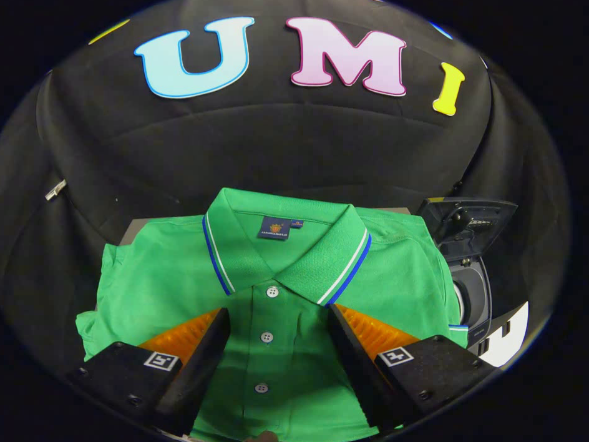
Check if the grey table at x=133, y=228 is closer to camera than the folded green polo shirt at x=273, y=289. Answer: no
